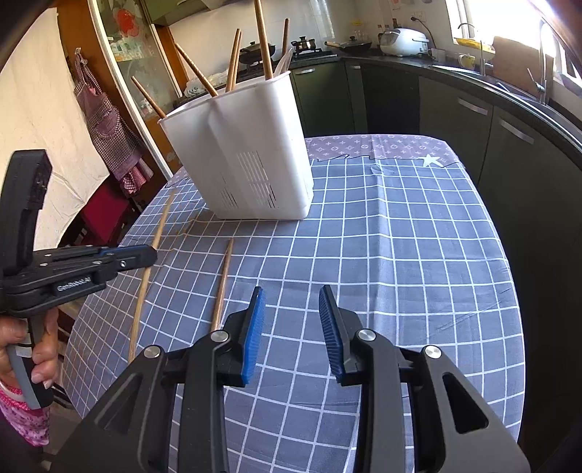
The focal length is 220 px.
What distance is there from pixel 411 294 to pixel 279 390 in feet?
0.439

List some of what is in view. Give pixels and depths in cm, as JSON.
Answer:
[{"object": "checked tablecloth", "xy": [400, 255], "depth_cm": 19.5}]

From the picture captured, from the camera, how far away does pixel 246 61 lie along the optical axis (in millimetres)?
1320

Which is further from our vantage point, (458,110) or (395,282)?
(458,110)

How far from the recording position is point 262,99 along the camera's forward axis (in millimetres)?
152

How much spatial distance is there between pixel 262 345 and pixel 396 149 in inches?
13.45

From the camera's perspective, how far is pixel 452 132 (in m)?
0.584

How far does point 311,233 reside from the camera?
24.2 centimetres

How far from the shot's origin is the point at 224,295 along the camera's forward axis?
8.49 inches

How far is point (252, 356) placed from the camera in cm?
8.1

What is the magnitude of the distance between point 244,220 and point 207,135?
12.4 cm

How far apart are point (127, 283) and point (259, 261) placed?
0.708 feet

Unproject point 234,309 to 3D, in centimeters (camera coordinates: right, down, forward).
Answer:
(-5.2, 6.6, 20.2)

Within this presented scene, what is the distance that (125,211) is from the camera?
1208 millimetres

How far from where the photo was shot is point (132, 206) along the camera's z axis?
1.291 meters

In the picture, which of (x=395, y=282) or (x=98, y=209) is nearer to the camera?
(x=395, y=282)

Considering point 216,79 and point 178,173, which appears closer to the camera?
point 178,173

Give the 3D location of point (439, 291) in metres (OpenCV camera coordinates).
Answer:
(0.131, 0.045, 0.160)
